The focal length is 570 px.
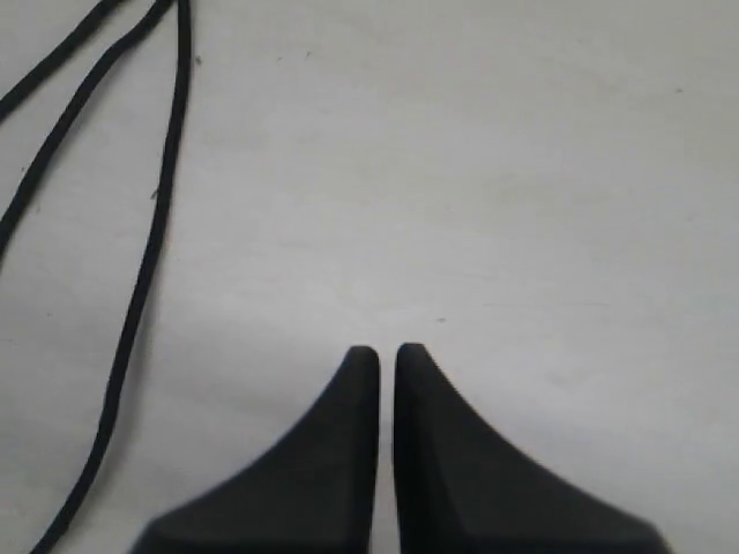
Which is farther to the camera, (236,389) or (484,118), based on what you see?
(484,118)

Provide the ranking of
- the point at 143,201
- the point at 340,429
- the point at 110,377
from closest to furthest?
the point at 340,429, the point at 110,377, the point at 143,201

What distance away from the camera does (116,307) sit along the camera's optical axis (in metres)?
0.279

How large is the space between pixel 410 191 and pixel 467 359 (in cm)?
9.0

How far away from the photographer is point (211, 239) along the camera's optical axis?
11.33 inches

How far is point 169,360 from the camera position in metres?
0.274

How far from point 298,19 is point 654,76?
0.197 metres

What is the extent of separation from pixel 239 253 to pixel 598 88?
8.31 inches

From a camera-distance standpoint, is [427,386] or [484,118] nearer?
[427,386]

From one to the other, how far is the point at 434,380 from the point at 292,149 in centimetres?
22.2

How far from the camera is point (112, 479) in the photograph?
0.263 m

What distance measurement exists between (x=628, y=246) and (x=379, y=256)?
12.6cm

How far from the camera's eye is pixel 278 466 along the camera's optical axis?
7.0cm

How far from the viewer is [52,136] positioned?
295mm

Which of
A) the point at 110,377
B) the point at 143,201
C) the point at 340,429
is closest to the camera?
the point at 340,429

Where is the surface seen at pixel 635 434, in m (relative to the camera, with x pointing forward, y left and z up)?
(0.270, -0.126, -0.085)

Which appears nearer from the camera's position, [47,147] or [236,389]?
[236,389]

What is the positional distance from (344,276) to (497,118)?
0.118m

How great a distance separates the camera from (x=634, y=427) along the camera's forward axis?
270 mm

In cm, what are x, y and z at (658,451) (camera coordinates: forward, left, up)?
(26.8, -13.6, -9.3)

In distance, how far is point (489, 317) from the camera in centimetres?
28.1

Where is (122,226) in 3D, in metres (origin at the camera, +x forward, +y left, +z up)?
(0.288, 0.123, 0.014)

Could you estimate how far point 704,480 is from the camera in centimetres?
26.6
